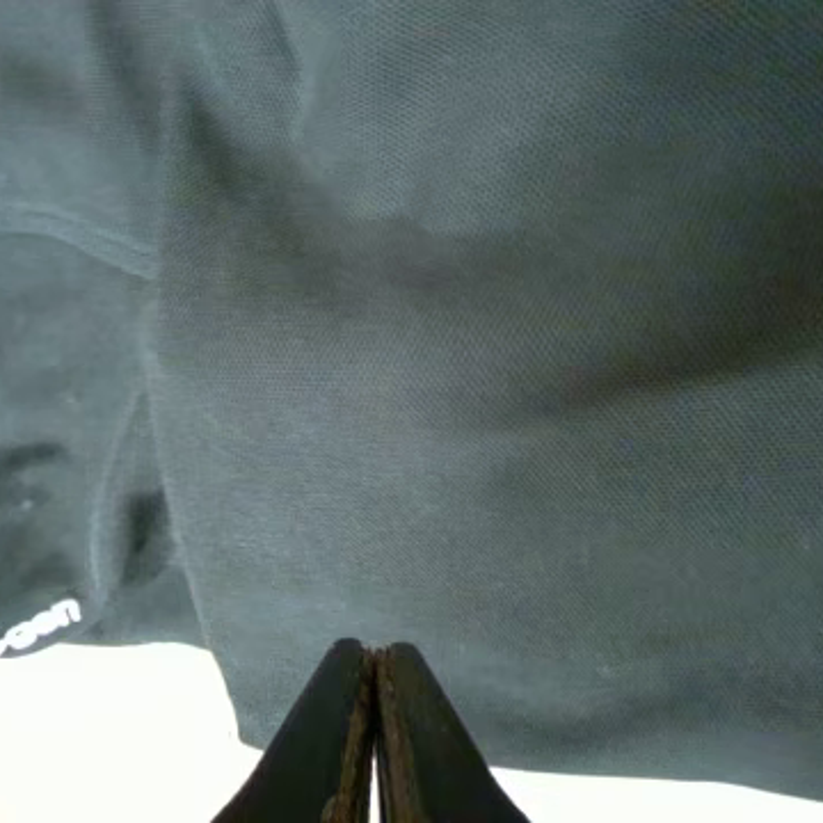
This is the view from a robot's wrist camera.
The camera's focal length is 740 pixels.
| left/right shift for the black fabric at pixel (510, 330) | Right 0.028 m |
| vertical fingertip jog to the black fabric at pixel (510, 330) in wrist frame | Up 0.024 m |
